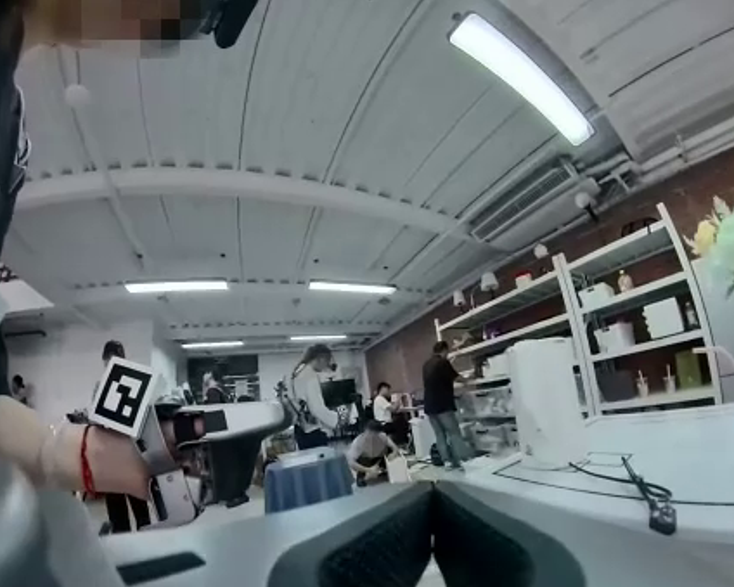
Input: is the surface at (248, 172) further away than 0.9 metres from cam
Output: yes
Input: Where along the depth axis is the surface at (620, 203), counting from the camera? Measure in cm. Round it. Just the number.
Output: 186
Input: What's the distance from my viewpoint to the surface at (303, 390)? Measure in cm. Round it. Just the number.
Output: 196
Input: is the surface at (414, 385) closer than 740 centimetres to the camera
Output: yes
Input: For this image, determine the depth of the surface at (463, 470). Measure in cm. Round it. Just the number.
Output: 225
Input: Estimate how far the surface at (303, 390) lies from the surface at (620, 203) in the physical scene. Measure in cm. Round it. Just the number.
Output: 343
